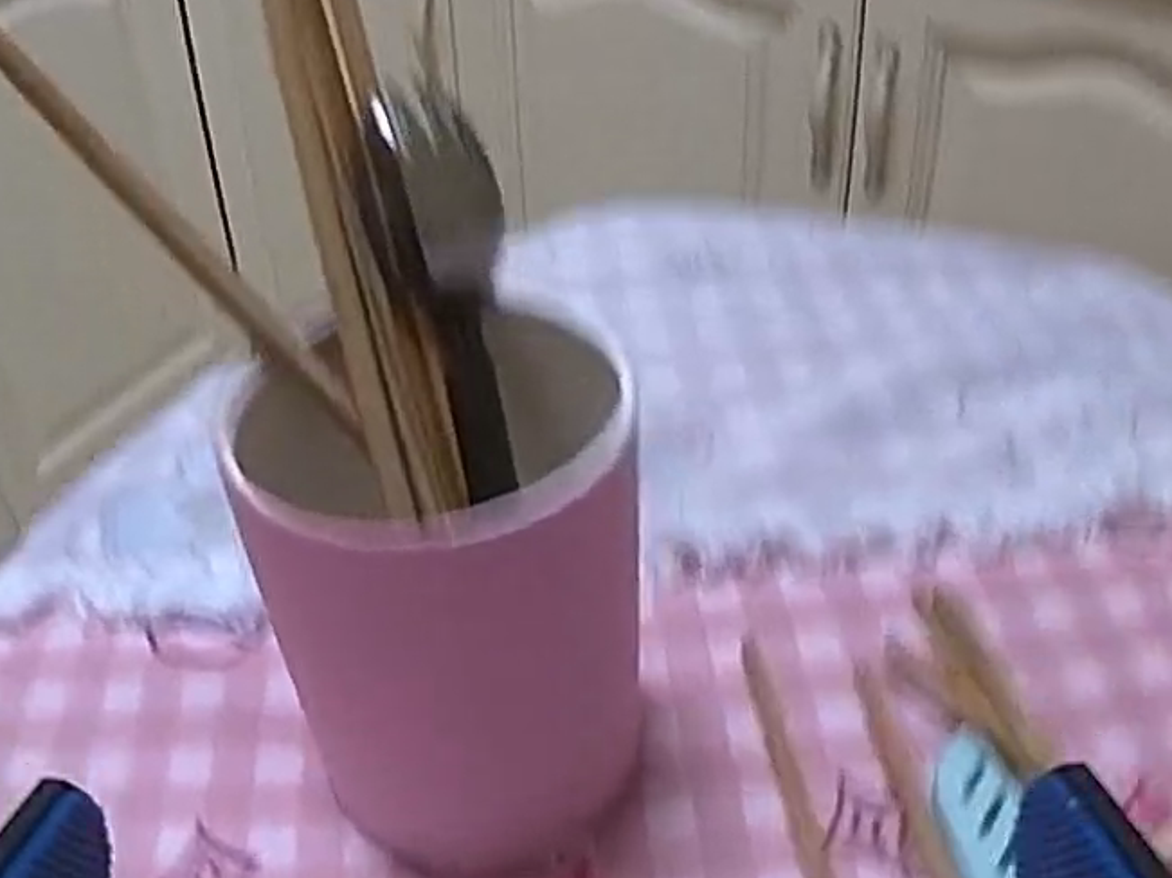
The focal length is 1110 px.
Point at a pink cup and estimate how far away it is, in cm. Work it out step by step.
Position in the image: (461, 661)
Edges: (280, 651), (639, 551)
Apparent span = √((639 - 280)² + (651 - 551)²) = 373 px
Actual span ≈ 7.3 cm
Distance from the camera = focal length · actual span / apparent span = 1110 · 7.3 / 373 = 21.7 cm
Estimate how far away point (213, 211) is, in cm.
134.6
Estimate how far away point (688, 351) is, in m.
0.40
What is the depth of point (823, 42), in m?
0.82
